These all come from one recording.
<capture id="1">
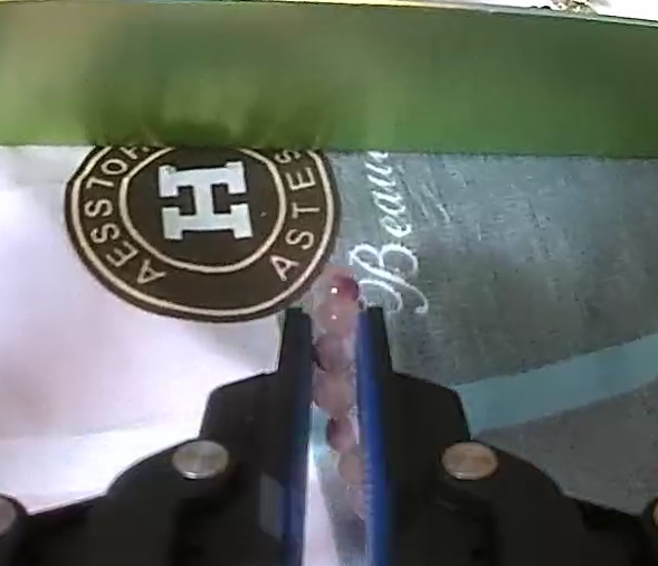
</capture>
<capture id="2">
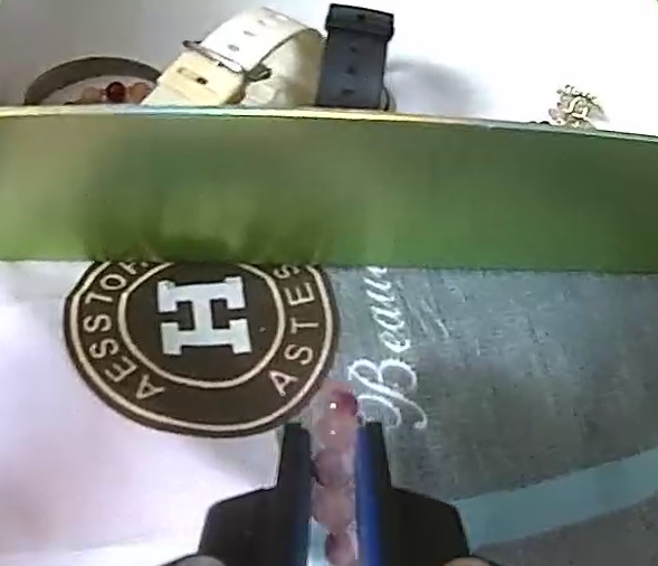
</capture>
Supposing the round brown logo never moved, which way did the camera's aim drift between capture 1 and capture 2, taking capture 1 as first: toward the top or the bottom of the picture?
The top.
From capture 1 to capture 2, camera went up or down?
Up.
